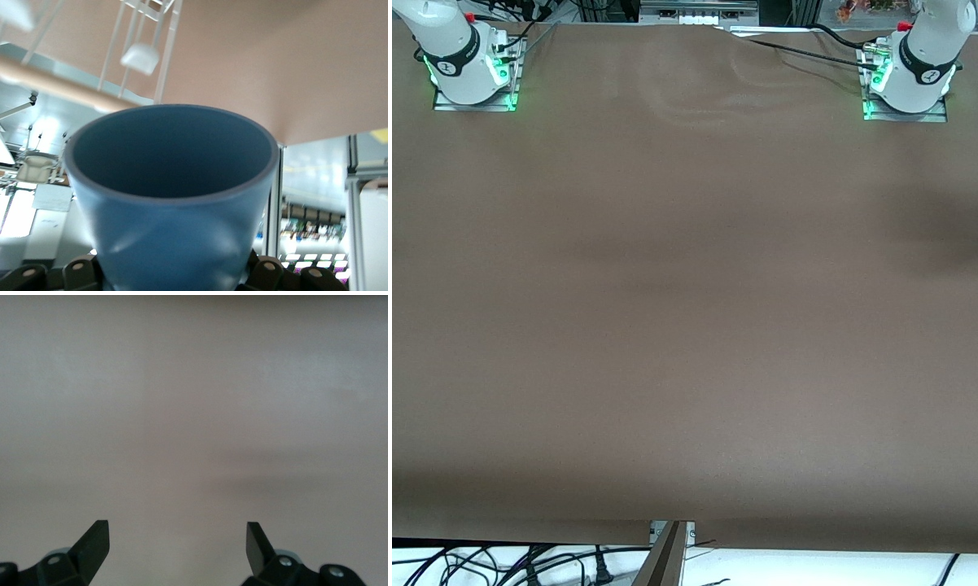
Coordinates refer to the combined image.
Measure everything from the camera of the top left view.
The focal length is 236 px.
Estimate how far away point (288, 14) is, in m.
0.270
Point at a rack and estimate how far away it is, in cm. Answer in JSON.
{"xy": [148, 36], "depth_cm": 33.0}
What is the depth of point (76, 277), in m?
0.099
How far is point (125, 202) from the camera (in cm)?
6.8
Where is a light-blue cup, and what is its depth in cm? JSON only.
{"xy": [173, 201], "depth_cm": 6.9}
